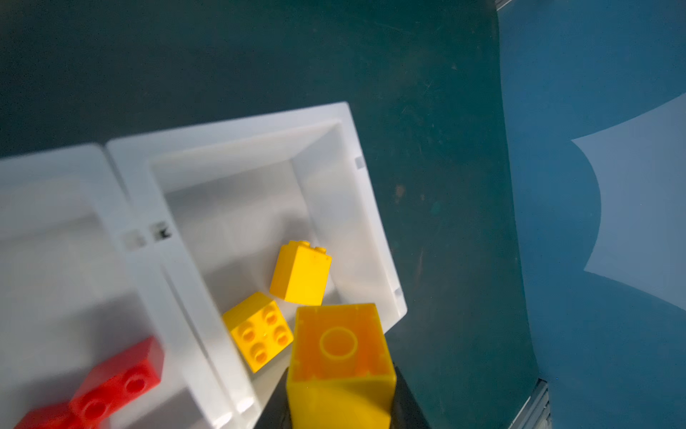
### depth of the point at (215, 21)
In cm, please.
about 17.6 cm

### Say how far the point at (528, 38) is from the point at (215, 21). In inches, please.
about 18.6 in

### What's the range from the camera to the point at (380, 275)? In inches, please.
about 6.5 in

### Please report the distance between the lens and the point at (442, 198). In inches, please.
about 12.6 in

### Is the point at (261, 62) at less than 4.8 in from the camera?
no

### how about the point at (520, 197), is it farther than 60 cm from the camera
no

